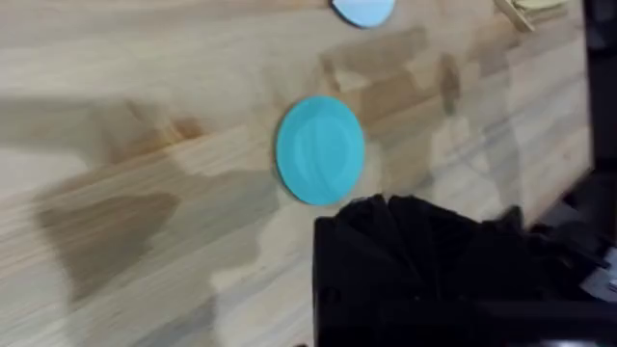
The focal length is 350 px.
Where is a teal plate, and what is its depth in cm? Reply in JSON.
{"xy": [320, 149], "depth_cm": 37.2}
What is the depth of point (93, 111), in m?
0.256
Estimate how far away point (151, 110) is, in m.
0.279
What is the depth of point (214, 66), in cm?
30.7
